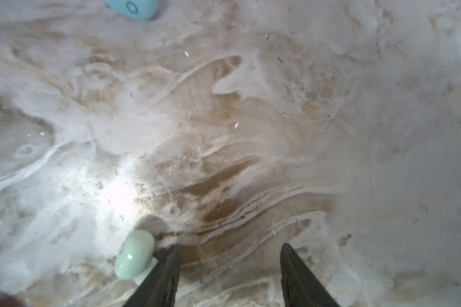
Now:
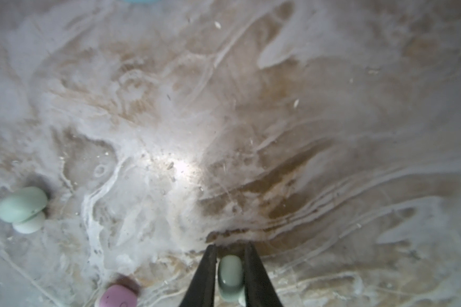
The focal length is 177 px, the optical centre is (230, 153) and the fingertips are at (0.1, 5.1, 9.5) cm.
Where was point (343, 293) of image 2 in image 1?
[259, 302]
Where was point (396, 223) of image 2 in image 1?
[298, 231]
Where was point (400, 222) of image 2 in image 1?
[301, 230]
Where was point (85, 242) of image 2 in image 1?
out of view
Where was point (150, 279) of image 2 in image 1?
[49, 299]
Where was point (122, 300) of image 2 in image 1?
out of view
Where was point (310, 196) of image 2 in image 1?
[239, 203]
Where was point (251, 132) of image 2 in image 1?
[199, 140]
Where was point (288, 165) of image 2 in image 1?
[225, 173]
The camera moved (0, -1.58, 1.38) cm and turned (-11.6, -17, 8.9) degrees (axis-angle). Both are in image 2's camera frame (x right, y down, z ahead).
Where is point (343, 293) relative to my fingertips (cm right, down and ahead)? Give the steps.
Match in image 1: (259, 302)
Lens distortion: small
Without the rotation = (259, 302) rotated by (11.6, 17, -8.9) degrees = (329, 251)
Disparity in y = 251 - 293 = -42 px
Pixels from centre = 251 - 153 = 98 px
Depth = (focal length * move down - pixels from centre * move ahead) / disparity = (177 * (-1.58) - 98 * 1.38) / (-42) = (-279.66 - 135.24) / (-42) = -414.9 / (-42) = 9.9 cm
Right of the camera: about 6.3 cm
Down from the camera: about 7.3 cm
Offset = (right, down, depth) - fingertips = (6.3, 7.3, 9.9) - (0.1, 5.1, 9.5) = (6.2, 2.2, 0.4) cm
Between the fingers? no
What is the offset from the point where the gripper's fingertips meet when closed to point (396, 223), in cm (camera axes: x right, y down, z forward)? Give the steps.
Match in image 1: (298, 231)
Lens distortion: small
Without the rotation = (298, 231) rotated by (11.6, 17, -8.9) degrees = (371, 185)
Disparity in y = 185 - 223 = -38 px
Pixels from centre = 185 - 153 = 32 px
Depth = (focal length * move down - pixels from centre * move ahead) / disparity = (177 * (-1.58) - 32 * 1.38) / (-38) = (-279.66 - 44.16) / (-38) = -323.82 / (-38) = 8.5 cm
Right of the camera: about 8.0 cm
Down from the camera: about 3.2 cm
Offset = (right, down, depth) - fingertips = (8.0, 3.2, 8.5) - (0.1, 5.1, 9.5) = (7.9, -1.9, -1.0) cm
Between the fingers? no
